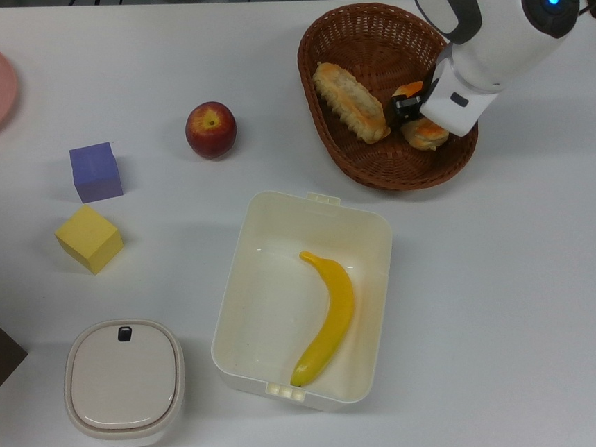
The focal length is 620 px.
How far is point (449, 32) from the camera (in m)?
0.688
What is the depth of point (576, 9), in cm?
62.6
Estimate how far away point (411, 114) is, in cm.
89.2
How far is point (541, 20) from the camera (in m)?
0.614
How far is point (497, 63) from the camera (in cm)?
67.4
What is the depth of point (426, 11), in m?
0.703
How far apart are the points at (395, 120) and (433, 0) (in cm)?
22.5
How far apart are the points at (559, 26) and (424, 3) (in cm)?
14.7
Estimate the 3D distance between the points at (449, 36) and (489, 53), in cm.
5.1
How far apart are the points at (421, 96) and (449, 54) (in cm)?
10.2
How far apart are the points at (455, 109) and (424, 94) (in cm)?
9.3
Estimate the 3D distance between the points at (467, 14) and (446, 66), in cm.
9.1
